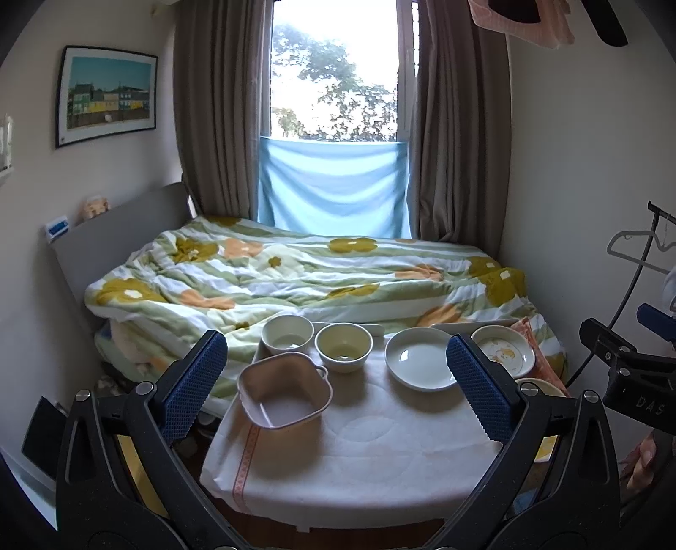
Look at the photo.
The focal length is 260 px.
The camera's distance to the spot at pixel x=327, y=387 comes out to 39 cm.
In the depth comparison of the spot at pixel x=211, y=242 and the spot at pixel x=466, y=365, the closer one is the spot at pixel x=466, y=365.
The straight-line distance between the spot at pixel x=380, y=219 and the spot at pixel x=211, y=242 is 107 cm.
